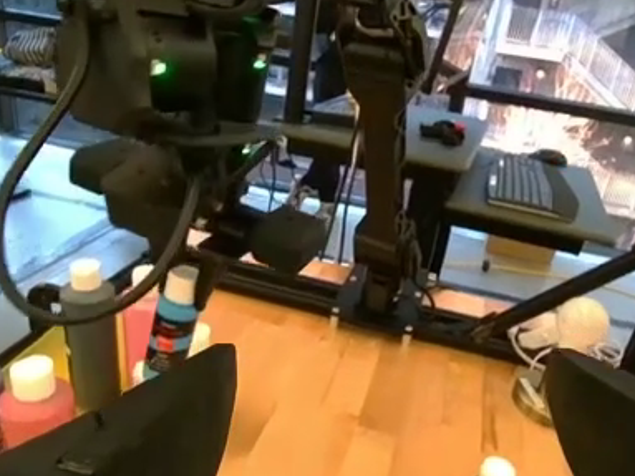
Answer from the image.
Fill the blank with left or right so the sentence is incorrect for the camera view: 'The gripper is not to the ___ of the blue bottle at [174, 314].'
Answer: Right
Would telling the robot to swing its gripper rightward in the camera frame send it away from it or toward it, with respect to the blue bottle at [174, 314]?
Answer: Away from it
